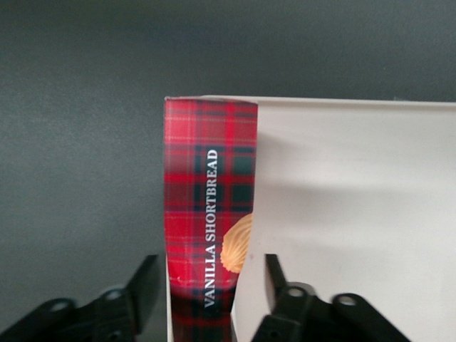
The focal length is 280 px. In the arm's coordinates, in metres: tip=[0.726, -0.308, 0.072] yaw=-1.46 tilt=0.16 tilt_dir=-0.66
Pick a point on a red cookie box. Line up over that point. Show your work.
Red cookie box: at (208, 214)
Going straight down, the gripper lands at: (209, 263)
Error right in the image ≈ -0.002 m
Error up in the image ≈ 0.039 m
Image right, in the arm's axes = (cos(yaw), sin(yaw)) = (cos(-1.46), sin(-1.46)) = (0.111, -0.994)
Image up, in the arm's axes = (-sin(yaw), cos(yaw)) = (0.994, 0.111)
Move = error right × image right + error up × image up = -0.002 × (0.111, -0.994) + 0.039 × (0.994, 0.111) = (0.039, 0.006) m
Goal = tip + move = (0.726, -0.308) + (0.039, 0.006) = (0.765, -0.302) m
Length of the move = √(0.039² + 0.006²) = 0.039 m
Lined up before moving (within 0.02 m)? 0.039 ≥ 0.02, so no
